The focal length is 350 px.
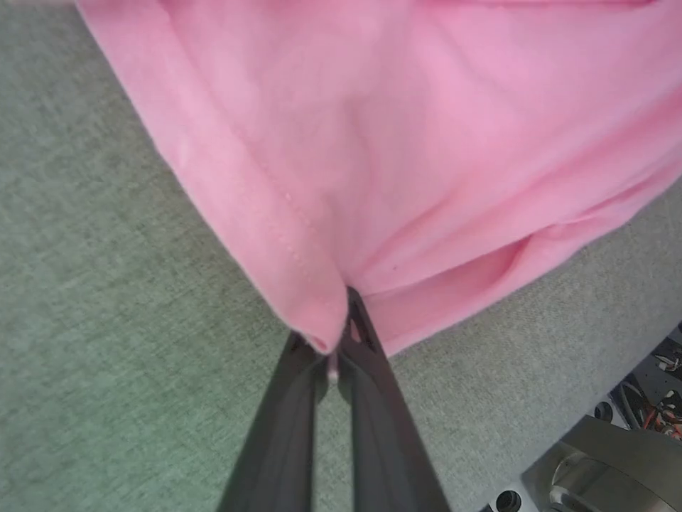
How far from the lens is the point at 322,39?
93 millimetres

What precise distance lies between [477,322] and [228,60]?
112 mm

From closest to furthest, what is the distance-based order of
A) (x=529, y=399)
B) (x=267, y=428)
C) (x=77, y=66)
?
(x=267, y=428) < (x=77, y=66) < (x=529, y=399)

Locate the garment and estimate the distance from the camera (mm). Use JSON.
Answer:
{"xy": [391, 141], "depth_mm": 103}

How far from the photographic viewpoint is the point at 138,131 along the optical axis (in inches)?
3.64

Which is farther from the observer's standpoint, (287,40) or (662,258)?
(662,258)

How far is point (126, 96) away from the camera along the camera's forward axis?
91mm

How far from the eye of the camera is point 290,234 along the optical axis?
9.8cm

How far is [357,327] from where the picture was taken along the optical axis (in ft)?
0.29

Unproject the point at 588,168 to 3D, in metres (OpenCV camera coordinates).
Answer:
(0.083, -0.029, 0.113)

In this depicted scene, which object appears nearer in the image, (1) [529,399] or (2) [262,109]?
(2) [262,109]

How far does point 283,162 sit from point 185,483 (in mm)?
100

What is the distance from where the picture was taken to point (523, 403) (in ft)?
0.44

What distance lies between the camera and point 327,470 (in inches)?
4.60

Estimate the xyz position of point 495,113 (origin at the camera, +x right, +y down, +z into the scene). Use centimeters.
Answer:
(4.8, -4.5, 10.6)

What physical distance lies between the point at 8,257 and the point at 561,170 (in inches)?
6.43

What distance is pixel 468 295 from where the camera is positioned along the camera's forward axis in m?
0.11

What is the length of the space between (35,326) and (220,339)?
4.8 centimetres
